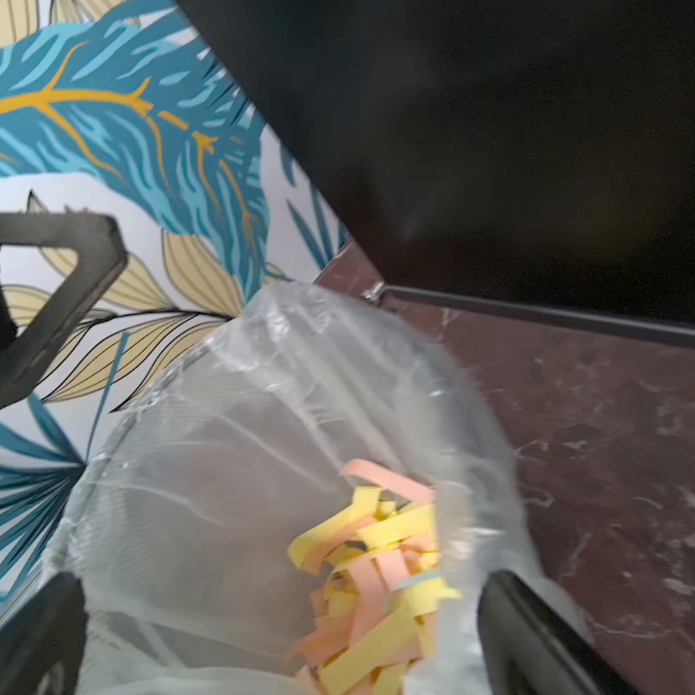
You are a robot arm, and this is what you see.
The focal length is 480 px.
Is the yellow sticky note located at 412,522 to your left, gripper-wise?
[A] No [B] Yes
A
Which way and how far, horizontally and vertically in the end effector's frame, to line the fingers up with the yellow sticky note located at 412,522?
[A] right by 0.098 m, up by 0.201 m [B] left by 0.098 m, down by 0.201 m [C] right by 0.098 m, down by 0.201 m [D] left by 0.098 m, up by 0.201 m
C
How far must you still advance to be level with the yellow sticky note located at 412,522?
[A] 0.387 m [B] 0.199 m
B
